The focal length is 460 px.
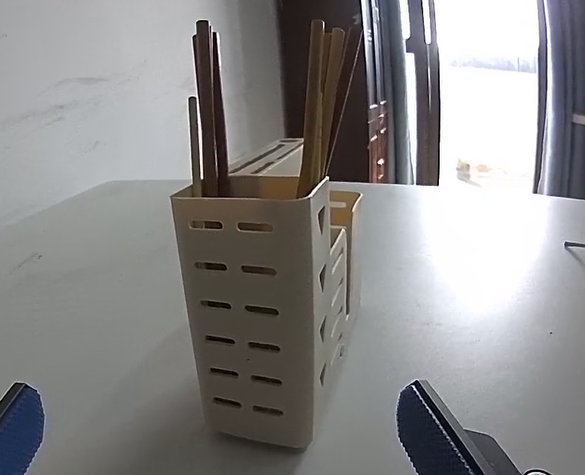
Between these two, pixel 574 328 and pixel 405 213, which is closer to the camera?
pixel 574 328

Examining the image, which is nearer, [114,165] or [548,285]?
[548,285]

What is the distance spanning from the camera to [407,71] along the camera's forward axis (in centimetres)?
306.9

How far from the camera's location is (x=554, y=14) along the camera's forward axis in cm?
244.9

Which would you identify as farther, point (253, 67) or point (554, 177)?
point (554, 177)

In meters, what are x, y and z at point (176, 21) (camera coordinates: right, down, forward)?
(-0.373, -0.746, 1.421)

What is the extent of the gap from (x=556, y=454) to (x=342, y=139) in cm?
223.6

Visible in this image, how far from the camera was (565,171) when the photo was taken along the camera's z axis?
275.8cm

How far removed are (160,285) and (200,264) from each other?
0.985ft

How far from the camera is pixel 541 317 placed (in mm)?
420

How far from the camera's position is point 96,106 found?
3.662 ft

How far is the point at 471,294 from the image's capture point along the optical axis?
47.3cm

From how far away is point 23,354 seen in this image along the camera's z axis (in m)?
0.384

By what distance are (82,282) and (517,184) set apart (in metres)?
3.311

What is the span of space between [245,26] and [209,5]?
310mm

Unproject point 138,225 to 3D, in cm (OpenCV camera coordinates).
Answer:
(-25.8, -2.3, 75.1)

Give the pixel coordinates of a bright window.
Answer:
(477, 40)

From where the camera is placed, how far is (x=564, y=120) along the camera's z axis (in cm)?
266.1
